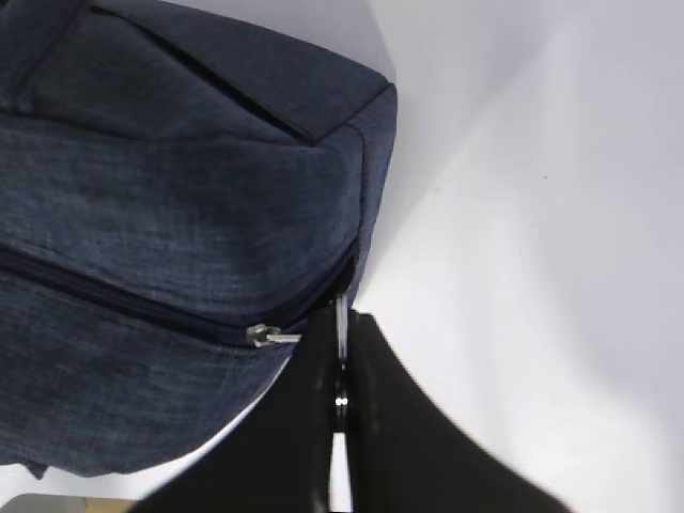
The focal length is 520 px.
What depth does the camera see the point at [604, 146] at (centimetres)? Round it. 27 centimetres
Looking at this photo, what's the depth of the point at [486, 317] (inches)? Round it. 12 inches
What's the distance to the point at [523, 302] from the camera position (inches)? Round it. 12 inches
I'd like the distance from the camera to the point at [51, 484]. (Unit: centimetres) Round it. 40 centimetres
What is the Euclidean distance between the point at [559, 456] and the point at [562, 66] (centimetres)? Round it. 22 centimetres
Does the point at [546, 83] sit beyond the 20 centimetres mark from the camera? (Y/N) Y
